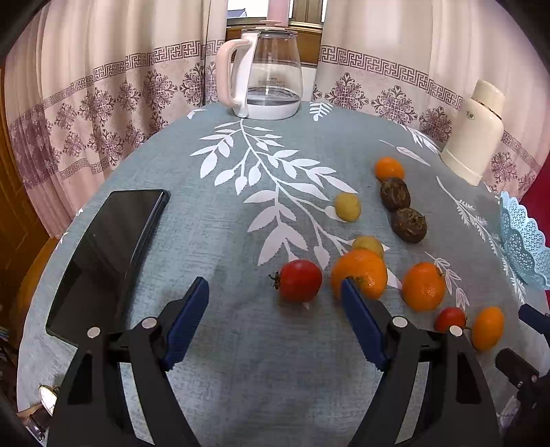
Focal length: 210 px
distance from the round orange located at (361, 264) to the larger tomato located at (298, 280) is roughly 4.1cm
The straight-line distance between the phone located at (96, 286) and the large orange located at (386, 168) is 32.4cm.
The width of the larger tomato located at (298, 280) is 2.9cm.
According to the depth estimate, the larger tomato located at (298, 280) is 12.5cm from the camera.
